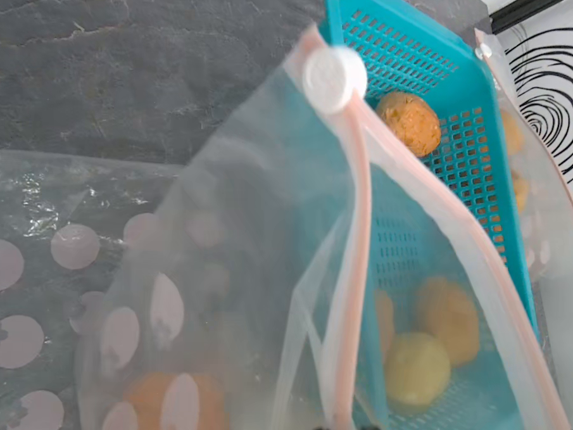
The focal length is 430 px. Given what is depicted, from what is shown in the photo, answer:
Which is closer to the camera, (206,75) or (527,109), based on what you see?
(206,75)

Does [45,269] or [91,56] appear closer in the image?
[45,269]

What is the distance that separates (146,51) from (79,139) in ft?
0.263

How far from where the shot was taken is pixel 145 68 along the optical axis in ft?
1.039

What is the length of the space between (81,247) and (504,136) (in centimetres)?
40.3

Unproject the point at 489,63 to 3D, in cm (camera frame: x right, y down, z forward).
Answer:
(21.5, -15.0, 42.1)

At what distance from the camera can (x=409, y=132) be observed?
1.406 ft

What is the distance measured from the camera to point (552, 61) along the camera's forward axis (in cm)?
72.5

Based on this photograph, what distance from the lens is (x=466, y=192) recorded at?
45.9 cm

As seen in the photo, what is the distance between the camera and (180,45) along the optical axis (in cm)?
33.7

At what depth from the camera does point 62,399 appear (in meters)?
0.252

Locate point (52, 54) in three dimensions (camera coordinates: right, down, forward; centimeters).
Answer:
(-14.1, -9.3, 28.1)

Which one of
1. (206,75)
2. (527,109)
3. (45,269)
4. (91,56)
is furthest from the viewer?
(527,109)

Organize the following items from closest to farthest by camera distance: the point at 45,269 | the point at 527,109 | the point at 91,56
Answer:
the point at 45,269 → the point at 91,56 → the point at 527,109

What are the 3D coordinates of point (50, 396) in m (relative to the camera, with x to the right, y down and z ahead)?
(-0.124, 0.091, 0.249)

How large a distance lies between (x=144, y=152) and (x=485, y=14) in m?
0.714

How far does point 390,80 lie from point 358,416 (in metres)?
0.392

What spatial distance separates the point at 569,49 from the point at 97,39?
0.773 metres

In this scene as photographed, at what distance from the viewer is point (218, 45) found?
35.8cm

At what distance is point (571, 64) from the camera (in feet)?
2.299

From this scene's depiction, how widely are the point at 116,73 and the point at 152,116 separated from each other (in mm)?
34

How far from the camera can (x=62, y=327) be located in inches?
10.16
